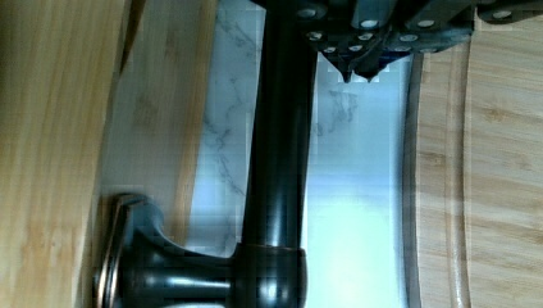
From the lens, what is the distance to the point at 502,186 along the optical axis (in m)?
0.20

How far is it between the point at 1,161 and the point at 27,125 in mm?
10

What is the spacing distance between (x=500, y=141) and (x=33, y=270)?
211 mm

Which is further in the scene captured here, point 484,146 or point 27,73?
point 484,146

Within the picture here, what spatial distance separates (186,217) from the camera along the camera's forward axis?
0.21 meters

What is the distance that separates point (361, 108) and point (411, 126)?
1.14 inches

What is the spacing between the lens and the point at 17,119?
96 millimetres

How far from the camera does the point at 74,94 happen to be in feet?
0.32

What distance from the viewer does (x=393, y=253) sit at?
21.1 cm

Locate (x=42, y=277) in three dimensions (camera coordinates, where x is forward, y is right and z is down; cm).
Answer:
(9.2, -5.4, 3.0)

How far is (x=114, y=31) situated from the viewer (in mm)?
100

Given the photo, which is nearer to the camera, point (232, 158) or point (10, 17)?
point (10, 17)

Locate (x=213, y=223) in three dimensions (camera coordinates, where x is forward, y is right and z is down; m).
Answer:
(0.213, -0.035, 0.040)

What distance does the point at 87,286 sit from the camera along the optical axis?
0.322ft

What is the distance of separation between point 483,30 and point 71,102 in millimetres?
211

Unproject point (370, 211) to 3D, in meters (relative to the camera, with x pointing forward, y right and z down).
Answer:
(0.215, 0.051, 0.033)

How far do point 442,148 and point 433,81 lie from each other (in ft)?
0.12

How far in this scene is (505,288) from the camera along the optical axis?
19.5 cm

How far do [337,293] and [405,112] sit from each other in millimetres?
106

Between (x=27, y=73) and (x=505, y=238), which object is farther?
(x=505, y=238)

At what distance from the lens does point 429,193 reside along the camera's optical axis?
0.666 ft
